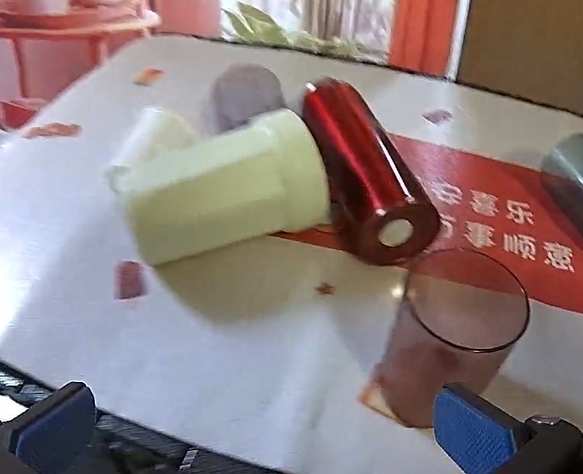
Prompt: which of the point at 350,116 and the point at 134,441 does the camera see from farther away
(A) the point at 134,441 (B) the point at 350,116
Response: (B) the point at 350,116

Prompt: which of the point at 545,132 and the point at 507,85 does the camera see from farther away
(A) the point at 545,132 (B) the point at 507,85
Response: (B) the point at 507,85

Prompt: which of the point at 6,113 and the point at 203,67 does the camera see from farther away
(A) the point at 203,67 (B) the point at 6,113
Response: (B) the point at 6,113

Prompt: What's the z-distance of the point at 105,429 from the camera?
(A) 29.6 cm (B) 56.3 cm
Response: (A) 29.6 cm

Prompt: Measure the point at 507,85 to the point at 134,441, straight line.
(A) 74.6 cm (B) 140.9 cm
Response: (A) 74.6 cm

